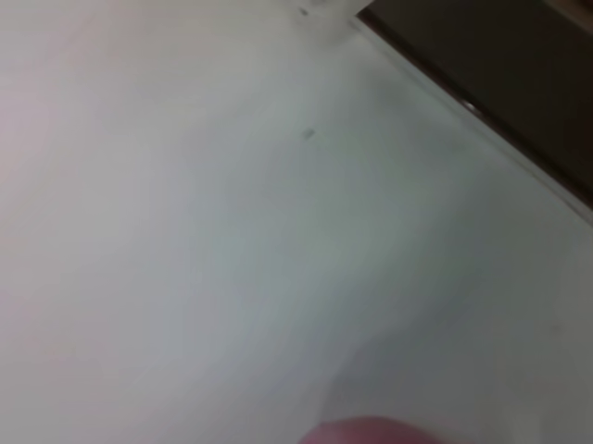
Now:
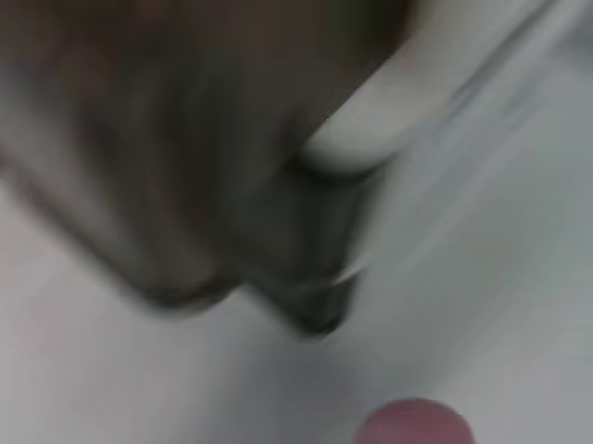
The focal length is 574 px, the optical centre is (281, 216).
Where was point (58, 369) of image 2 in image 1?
[243, 208]
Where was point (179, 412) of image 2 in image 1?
[405, 295]
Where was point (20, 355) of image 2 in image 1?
[195, 182]
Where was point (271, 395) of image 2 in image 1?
[551, 297]
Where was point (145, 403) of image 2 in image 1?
[356, 275]
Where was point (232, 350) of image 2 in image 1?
[495, 220]
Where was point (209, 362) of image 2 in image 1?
[458, 232]
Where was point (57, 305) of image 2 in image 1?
[246, 121]
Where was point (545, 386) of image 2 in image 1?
out of view
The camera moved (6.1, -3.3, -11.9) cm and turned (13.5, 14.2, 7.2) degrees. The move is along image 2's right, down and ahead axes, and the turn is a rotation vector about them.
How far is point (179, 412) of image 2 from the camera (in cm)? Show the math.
Same point in image 1: (405, 295)
Lens distortion: small
Without the rotation = (405, 295) rotated by (-13.5, -14.2, -7.2) degrees = (282, 428)
Disparity in x = 282 - 179 = 103 px
Pixels from centre = 282 - 281 = 1 px
Depth = (focal length * move right - pixels from centre * move ahead) / disparity = (574 * 6.1 - 1 * (-11.9)) / 103 = (3501.4 - (-11.9)) / 103 = 3513.3 / 103 = 34.1 cm
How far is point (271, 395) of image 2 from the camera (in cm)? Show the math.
Same point in image 1: (551, 297)
Lens distortion: small
Without the rotation = (551, 297) rotated by (-13.5, -14.2, -7.2) degrees = (418, 404)
Disparity in x = 418 - 271 = 147 px
Pixels from centre = 418 - 281 = 137 px
Depth = (focal length * move right - pixels from centre * move ahead) / disparity = (574 * 6.1 - 137 * (-11.9)) / 147 = (3501.4 - (-1630.3)) / 147 = 5131.7 / 147 = 34.9 cm
